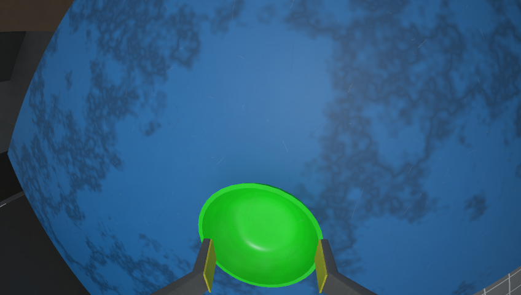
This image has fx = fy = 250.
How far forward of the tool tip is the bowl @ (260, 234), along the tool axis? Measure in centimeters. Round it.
About 4 centimeters
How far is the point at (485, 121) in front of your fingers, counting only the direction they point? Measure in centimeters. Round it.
About 3 centimeters
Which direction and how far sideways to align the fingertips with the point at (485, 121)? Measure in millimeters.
Right: 147 millimeters
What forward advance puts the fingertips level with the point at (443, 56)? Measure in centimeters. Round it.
About 5 centimeters
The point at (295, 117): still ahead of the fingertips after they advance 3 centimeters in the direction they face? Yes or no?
Yes
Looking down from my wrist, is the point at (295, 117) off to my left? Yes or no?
No
